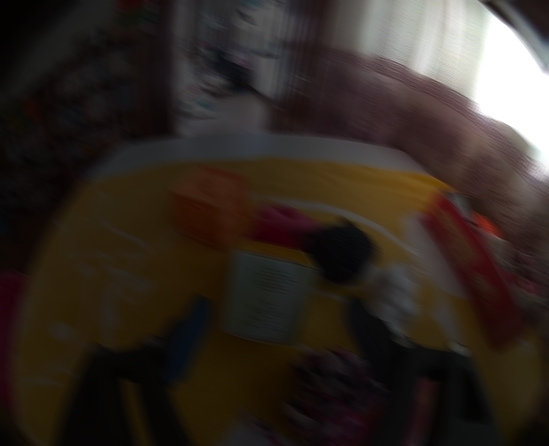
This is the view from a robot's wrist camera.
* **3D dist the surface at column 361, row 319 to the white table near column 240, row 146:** 35.6 cm.
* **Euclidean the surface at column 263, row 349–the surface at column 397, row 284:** 11.3 cm.
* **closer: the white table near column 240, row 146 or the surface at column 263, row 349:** The surface at column 263, row 349.
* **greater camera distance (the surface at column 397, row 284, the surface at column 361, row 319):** The surface at column 397, row 284.
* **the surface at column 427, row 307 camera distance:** 17.0 cm.
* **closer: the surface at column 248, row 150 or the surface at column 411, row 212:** The surface at column 411, row 212.
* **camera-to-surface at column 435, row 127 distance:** 36.7 cm.
